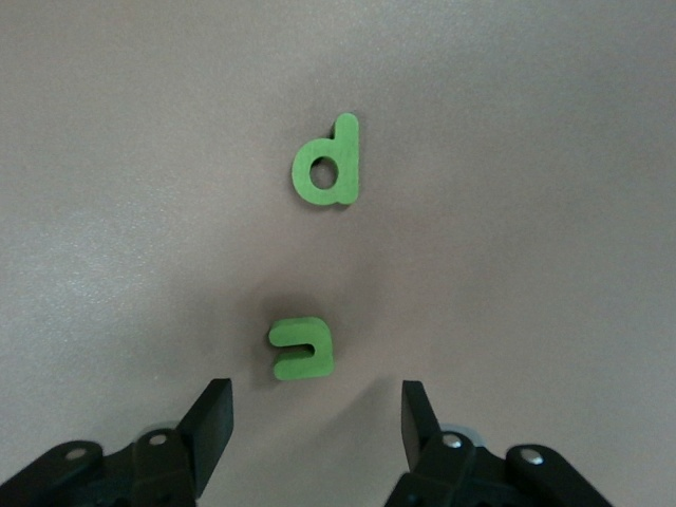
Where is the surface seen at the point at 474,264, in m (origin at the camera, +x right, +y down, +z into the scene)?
(0.055, 0.003, 0.169)

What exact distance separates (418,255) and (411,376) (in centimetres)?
5.3

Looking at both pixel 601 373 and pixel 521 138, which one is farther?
pixel 601 373

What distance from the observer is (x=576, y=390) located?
18.4 cm

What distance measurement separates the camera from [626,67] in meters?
0.159

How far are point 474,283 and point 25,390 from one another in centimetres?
18.7

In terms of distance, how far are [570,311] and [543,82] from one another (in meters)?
0.095

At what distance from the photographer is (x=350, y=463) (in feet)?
0.597

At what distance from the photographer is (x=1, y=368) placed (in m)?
0.160

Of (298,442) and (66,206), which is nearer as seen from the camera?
(66,206)

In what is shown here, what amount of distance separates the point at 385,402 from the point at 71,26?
0.185m

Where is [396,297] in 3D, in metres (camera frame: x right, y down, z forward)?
(0.023, 0.016, 0.168)

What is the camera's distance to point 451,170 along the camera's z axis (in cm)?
16.0

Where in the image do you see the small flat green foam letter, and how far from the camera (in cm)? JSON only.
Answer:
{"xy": [321, 349], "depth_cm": 16.2}

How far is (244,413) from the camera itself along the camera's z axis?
0.173m

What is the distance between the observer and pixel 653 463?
0.644 ft

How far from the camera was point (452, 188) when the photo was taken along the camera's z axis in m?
0.162

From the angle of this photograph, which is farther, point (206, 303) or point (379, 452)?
point (379, 452)
